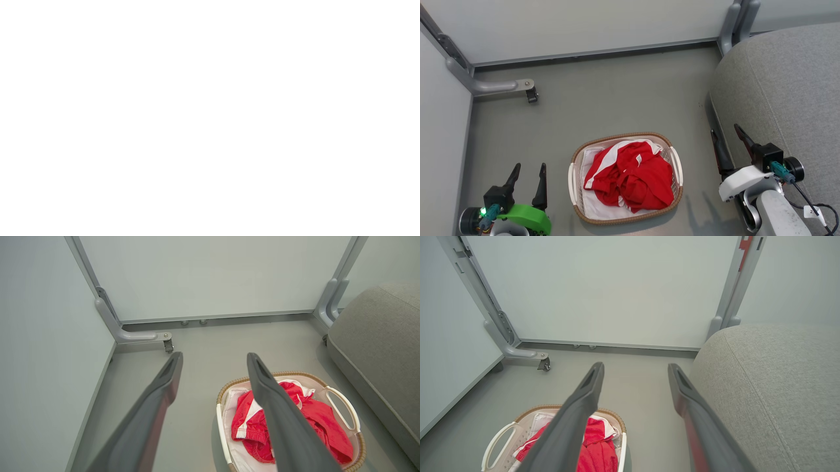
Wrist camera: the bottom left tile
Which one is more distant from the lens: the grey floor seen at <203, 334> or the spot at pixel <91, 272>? the grey floor seen at <203, 334>
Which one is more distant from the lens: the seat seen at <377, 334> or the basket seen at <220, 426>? the seat
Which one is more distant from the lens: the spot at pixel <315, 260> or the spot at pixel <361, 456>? the spot at pixel <315, 260>
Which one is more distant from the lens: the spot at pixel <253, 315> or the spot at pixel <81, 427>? the spot at pixel <253, 315>
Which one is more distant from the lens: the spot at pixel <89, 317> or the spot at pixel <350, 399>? the spot at pixel <350, 399>
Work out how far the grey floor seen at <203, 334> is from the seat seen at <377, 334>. approximately 59.3cm
